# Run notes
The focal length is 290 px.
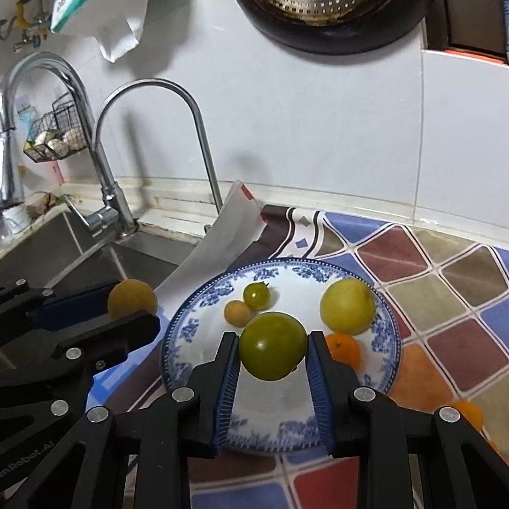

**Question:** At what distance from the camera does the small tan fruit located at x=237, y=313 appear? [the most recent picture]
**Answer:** The small tan fruit located at x=237, y=313 is at a depth of 27.3 cm.

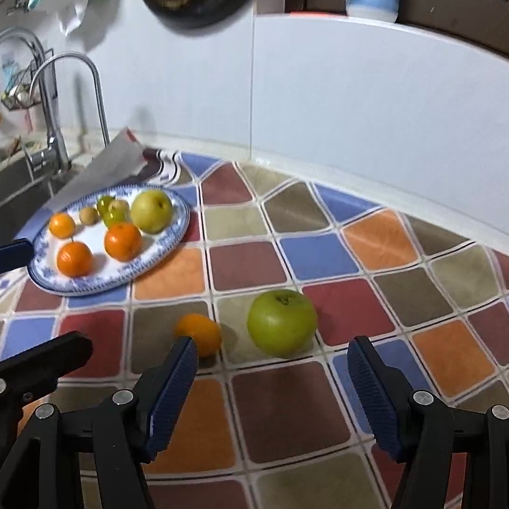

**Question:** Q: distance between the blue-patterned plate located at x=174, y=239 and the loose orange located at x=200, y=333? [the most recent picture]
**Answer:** The 3D distance between the blue-patterned plate located at x=174, y=239 and the loose orange located at x=200, y=333 comes to 13.6 cm.

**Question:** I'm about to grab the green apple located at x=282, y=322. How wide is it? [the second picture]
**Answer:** Width-wise, the green apple located at x=282, y=322 comes in at 5.0 cm.

